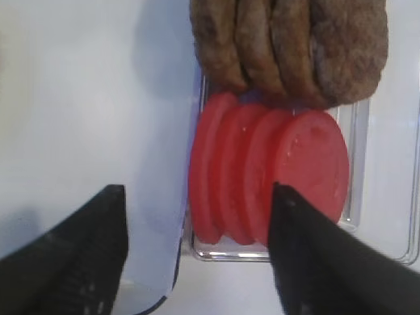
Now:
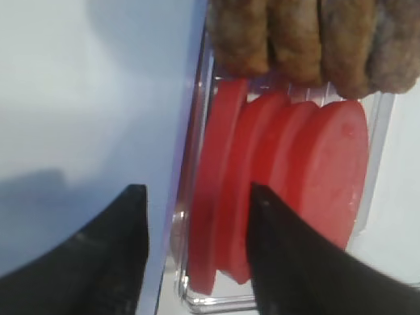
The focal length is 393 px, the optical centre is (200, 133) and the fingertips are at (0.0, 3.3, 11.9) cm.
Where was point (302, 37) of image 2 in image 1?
[260, 59]
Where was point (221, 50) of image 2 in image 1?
[206, 68]
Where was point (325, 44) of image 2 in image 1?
[280, 65]
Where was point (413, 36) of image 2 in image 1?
[338, 55]
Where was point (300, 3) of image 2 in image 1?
[254, 38]
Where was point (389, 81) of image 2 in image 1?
[332, 88]
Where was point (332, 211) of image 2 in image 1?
[314, 196]
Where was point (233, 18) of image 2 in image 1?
[208, 46]
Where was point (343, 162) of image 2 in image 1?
[319, 159]
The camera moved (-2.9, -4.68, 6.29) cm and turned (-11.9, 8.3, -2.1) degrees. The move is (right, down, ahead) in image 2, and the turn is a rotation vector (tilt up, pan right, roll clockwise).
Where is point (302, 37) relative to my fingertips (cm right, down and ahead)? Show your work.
Match in image 1: (260, 59)
Lens distortion: small
With the camera's turn undone = (260, 59) rotated by (11.9, -8.3, 2.1) degrees = (209, -28)
Disparity in x = 209 − 302 = -93 px
Pixels from centre = 209 − 200 = 9 px
Depth = (focal length × move right − pixels from centre × move ahead) ÷ disparity = (393 × (-2.9) − 9 × 6.29) ÷ (-93) = (-1139.7 − 56.61) ÷ (-93) = -1196.31 ÷ (-93) = 12.9 cm
Right of the camera = (x − centre x) × depth ÷ focal length = (302 − 200) × 12.9 ÷ 393 = 3.3 cm
Down from the camera = (y − centre y) × depth ÷ focal length = (37 − 133) × 12.9 ÷ 393 = -3.2 cm
Offset = (right, down, depth) − fingertips = (3.3, -3.2, 12.9) − (0.0, 3.3, 11.9) = (3.3, -6.5, 1.0) cm
Between the fingers? no
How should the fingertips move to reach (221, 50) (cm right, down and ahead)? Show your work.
Match in image 1: (206, 68)
Lens distortion: small
With the camera's turn undone = (206, 68) rotated by (11.9, -8.3, 2.1) degrees = (151, -22)
Disparity in y = -22 − 50 = -72 px
Pixels from centre = -22 − 133 = -155 px
Depth = (focal length × move down − pixels from centre × move ahead) ÷ disparity = (393 × (-4.68) − (-155) × 6.29) ÷ (-72) = (-1839.24 − (-974.95)) ÷ (-72) = -864.29 ÷ (-72) = 12.0 cm
Right of the camera = (x − centre x) × depth ÷ focal length = (221 − 200) × 12.0 ÷ 393 = 0.6 cm
Down from the camera = (y − centre y) × depth ÷ focal length = (50 − 133) × 12.0 ÷ 393 = -2.5 cm
Offset = (right, down, depth) − fingertips = (0.6, -2.5, 12.0) − (0.0, 3.3, 11.9) = (0.6, -5.8, 0.1) cm
Between the fingers? no
